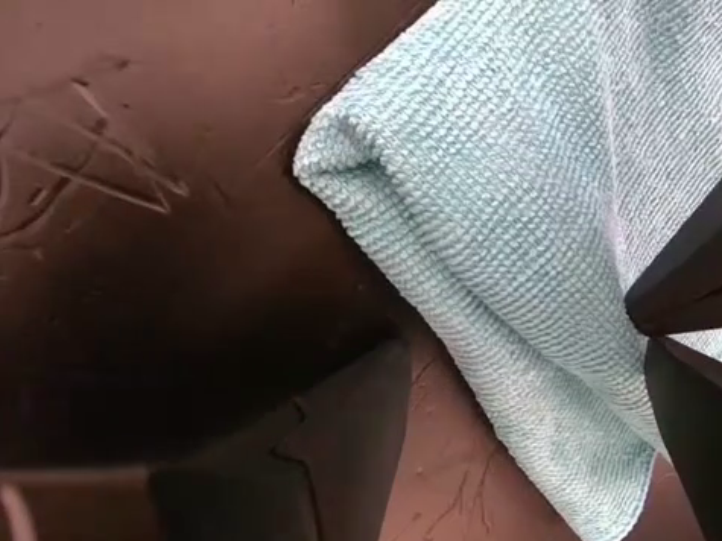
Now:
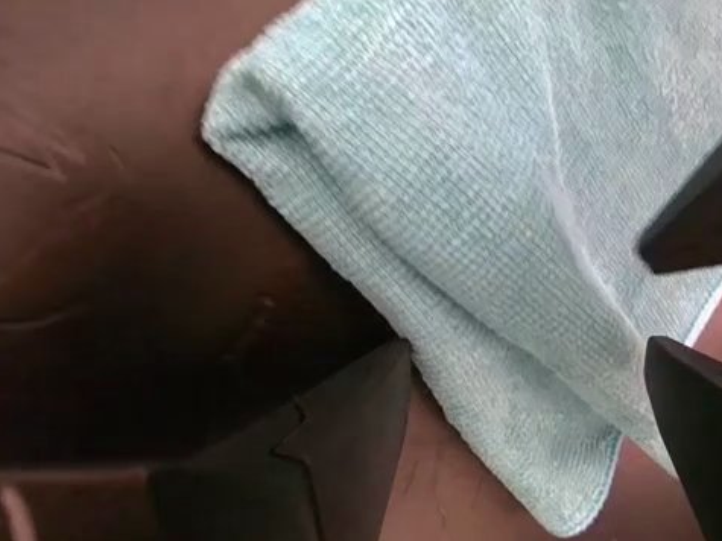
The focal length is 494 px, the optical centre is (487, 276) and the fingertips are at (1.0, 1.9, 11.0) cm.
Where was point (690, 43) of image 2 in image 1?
out of view
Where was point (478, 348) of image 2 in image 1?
[530, 372]
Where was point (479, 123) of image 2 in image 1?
[549, 165]
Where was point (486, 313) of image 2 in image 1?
[541, 342]
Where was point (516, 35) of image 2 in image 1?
[584, 75]
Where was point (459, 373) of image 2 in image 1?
[513, 395]
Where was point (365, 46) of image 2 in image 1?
[450, 92]
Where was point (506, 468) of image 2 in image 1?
[550, 483]
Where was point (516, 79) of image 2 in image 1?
[582, 118]
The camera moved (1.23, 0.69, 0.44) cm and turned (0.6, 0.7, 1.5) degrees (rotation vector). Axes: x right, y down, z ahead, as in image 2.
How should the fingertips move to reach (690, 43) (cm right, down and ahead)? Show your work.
In image 1: out of view, so can't triangulate
Estimated depth ≈ 16.6 cm
Right of the camera = (x - centre x) × depth / focal length = (690 - 487) × 16.6 / 494 = 6.8 cm
Down from the camera = (y - centre y) × depth / focal length = (43 - 276) × 16.6 / 494 = -7.8 cm
From the fingertips = (right, down, depth) - fingertips = (6.8, -7.8, 16.6) - (1.0, 1.9, 11.0) = (5.8, -9.7, 5.6) cm
Is that point where the fingertips would close? no
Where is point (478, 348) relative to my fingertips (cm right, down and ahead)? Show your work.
In image 1: (530, 372)
Lens distortion: small
With the camera's turn undone = (530, 372) rotated by (-0.6, -0.7, -1.5) degrees = (527, 376)
Parallax in x = 527 - 478 = 49 px
Pixels from centre = 527 - 487 = 40 px
Depth = (focal length × move right - pixels from centre × move ahead) / parallax = (494 × 1.23 - 40 × 0.44) / 49 = (607.62 - 17.6) / 49 = 590.02 / 49 = 12.0 cm
Right of the camera = (x - centre x) × depth / focal length = (478 - 487) × 12.0 / 494 = -0.2 cm
Down from the camera = (y - centre y) × depth / focal length = (348 - 276) × 12.0 / 494 = 1.7 cm
From the fingertips = (right, down, depth) - fingertips = (-0.2, 1.7, 12.0) - (1.0, 1.9, 11.0) = (-1.2, -0.2, 1.0) cm
Is that point where the fingertips would close? maybe
